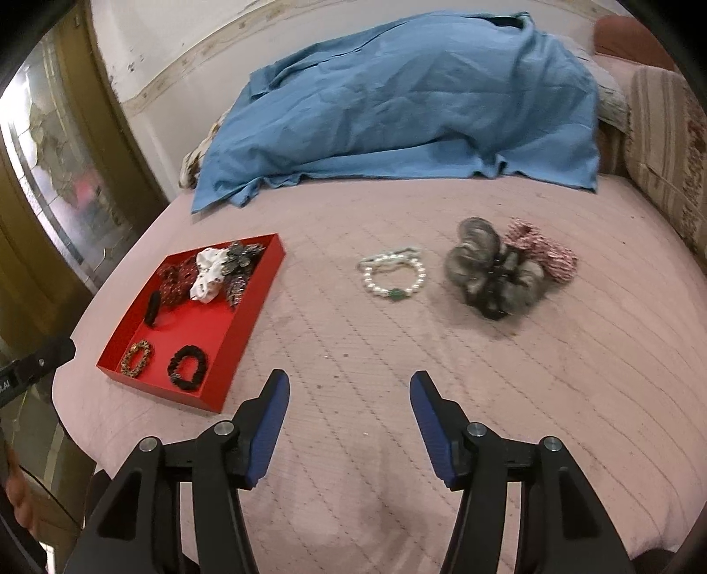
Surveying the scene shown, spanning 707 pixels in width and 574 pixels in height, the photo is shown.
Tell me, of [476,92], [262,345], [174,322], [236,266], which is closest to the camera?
[262,345]

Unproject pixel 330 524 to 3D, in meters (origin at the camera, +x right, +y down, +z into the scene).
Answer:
(-0.012, 0.150, 0.139)

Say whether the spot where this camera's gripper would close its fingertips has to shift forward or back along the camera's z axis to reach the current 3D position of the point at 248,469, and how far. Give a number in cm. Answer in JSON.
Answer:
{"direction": "back", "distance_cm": 7.0}

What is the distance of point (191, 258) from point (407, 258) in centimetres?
32.5

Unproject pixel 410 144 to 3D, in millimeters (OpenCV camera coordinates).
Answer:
(123, -317, 461)

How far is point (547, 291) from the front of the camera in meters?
0.225

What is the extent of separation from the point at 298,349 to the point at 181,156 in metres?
1.244

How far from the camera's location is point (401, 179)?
0.456 m

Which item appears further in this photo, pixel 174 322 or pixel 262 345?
pixel 174 322

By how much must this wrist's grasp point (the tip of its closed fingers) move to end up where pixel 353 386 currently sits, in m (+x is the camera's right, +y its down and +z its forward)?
(0.003, 0.031, 0.086)

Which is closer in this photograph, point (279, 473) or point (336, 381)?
point (279, 473)

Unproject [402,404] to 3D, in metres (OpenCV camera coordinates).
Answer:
(0.041, 0.077, 0.195)

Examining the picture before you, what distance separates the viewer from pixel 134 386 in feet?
0.808

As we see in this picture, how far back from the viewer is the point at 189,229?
1.793 feet

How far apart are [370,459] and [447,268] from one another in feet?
0.579

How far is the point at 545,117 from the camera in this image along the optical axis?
33.6cm

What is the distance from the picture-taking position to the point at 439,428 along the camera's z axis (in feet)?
0.254

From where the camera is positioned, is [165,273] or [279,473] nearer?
[279,473]

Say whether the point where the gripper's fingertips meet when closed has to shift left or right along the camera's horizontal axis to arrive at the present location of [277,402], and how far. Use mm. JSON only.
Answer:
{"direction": "left", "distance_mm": 28}

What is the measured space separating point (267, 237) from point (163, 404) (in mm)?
250

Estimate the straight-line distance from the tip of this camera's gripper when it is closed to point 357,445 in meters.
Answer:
0.083

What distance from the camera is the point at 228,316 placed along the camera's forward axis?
302mm

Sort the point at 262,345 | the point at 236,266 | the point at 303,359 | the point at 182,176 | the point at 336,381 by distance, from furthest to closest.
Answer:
1. the point at 182,176
2. the point at 236,266
3. the point at 262,345
4. the point at 303,359
5. the point at 336,381

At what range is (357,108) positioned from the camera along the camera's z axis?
0.432 meters

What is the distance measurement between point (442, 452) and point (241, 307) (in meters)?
0.242

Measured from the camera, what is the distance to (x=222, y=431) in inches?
2.75

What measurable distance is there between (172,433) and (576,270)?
1.552 ft
